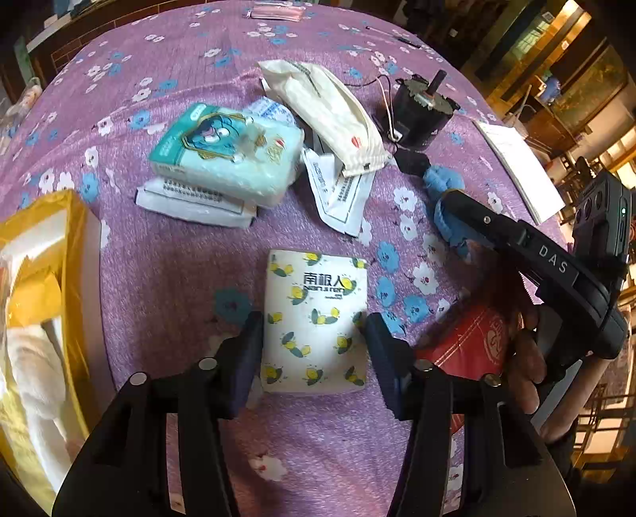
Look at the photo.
distance from camera to pixel (x=226, y=100)?
(A) 11.0 in
(B) 30.3 in
(C) 6.6 in
(D) 18.3 in
(C) 6.6 in
Which one is farther, camera-wise: the teal tissue pack at (x=227, y=151) or the cream pouch at (x=334, y=115)?
(A) the teal tissue pack
(B) the cream pouch
(B) the cream pouch
How far is pixel (x=449, y=367) from where the picture was taken?
(A) 7.8 in
(B) 12.7 in
(C) 4.8 in
(D) 3.0 in
(C) 4.8 in
